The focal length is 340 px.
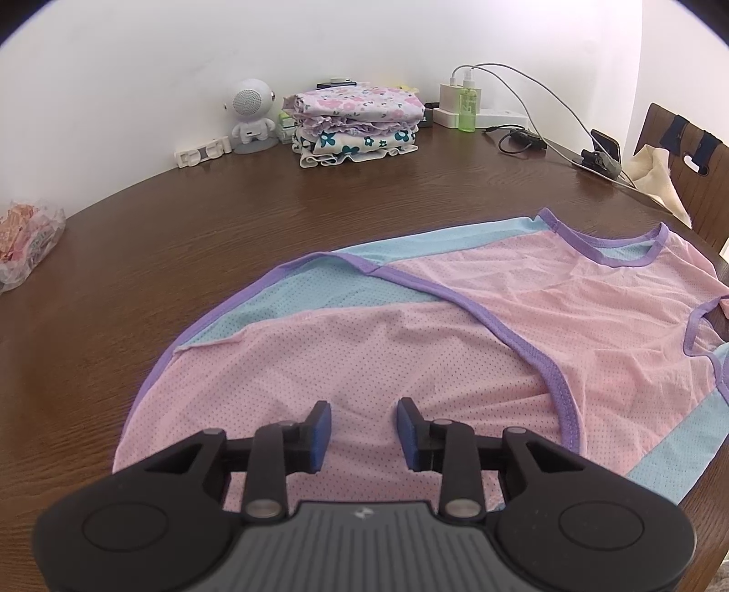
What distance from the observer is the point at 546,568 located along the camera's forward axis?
38 millimetres

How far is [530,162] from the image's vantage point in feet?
1.426

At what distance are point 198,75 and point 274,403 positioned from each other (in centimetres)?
59.4

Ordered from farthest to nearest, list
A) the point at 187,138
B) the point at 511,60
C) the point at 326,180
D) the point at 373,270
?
the point at 511,60
the point at 187,138
the point at 326,180
the point at 373,270

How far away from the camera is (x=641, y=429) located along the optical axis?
14.5 centimetres

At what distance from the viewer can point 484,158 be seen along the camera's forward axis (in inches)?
17.05

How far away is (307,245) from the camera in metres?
0.283

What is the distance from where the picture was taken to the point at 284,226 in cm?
30.8

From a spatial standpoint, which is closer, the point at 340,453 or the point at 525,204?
the point at 340,453

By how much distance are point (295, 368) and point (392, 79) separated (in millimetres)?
645

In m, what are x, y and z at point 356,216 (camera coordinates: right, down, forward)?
(-0.008, -0.106, 0.313)

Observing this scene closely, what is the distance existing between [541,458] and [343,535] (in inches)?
2.30

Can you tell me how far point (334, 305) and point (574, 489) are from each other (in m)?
0.187

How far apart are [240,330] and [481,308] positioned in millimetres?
156

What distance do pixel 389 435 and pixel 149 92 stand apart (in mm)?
653

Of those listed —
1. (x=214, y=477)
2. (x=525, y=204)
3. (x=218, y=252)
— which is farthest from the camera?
(x=525, y=204)

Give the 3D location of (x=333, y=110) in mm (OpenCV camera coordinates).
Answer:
(-38, -265, 354)

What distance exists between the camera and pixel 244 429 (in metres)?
0.163

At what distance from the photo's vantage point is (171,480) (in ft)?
0.200

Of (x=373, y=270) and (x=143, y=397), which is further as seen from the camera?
(x=373, y=270)

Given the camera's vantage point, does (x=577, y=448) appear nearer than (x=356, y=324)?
Yes

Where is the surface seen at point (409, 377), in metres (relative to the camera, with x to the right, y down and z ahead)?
(0.024, 0.027, 0.183)

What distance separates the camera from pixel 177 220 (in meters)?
0.345
